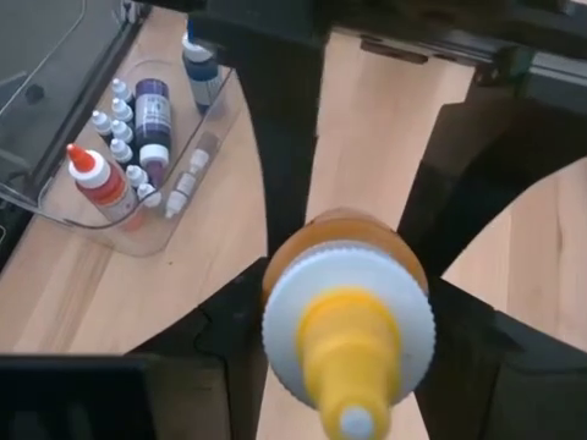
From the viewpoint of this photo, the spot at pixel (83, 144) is 426 mm away.
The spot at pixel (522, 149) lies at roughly 90 mm from the camera.
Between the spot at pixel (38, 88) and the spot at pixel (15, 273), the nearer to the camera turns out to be the spot at pixel (15, 273).
